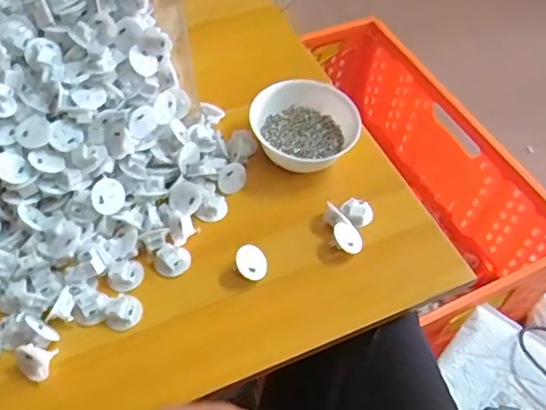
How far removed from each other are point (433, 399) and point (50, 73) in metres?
0.475

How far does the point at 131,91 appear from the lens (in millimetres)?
597

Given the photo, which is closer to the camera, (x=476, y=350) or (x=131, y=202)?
(x=131, y=202)

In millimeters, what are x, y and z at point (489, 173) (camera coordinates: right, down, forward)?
(354, -51, 954)

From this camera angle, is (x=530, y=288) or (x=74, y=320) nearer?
(x=74, y=320)

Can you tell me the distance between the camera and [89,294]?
51.2cm

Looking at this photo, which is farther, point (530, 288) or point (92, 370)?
point (530, 288)

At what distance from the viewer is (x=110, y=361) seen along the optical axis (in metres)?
0.498

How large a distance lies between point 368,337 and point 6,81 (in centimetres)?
41.3

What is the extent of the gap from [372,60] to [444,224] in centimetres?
35.0

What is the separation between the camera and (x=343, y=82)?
1230mm

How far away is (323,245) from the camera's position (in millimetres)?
569

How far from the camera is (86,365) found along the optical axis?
0.494 metres

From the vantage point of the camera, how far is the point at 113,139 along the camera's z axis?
1.872 ft

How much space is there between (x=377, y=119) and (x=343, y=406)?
789 millimetres

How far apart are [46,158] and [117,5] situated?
178 mm

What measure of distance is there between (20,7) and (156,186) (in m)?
0.215

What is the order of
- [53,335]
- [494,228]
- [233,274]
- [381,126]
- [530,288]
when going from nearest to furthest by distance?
[53,335]
[233,274]
[530,288]
[494,228]
[381,126]

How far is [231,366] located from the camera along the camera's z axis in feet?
1.693

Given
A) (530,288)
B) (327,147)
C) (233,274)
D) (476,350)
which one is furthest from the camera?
(530,288)

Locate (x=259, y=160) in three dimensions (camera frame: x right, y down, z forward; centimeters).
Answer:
(-1.5, -4.8, 62.4)

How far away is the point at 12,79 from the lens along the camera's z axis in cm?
55.0

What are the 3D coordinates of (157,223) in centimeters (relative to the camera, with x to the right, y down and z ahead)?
(-11.0, 1.7, 55.5)
